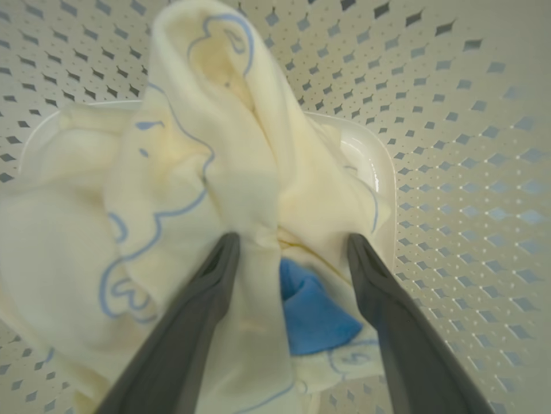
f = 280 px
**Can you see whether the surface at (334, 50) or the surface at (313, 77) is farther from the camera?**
The surface at (313, 77).

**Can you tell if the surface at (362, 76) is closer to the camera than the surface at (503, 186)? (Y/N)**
N.

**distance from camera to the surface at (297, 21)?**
11.0 cm.

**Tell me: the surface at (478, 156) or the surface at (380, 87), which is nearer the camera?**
The surface at (478, 156).

